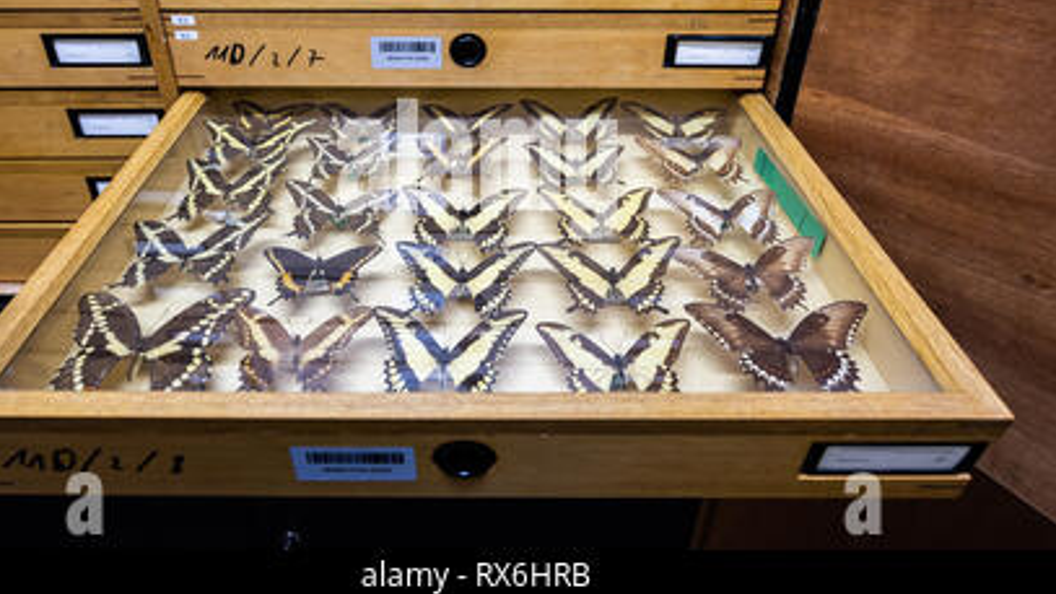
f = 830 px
Using depth, how far is the pinned butterfly specimen at (154, 348) from the green paper tag at (790, 201), in cm? Leave out the unit.
Answer:
39.6
How long is the pinned butterfly specimen at (154, 348) in actual size, in cm? Leave out the unit.
Answer:
11.0
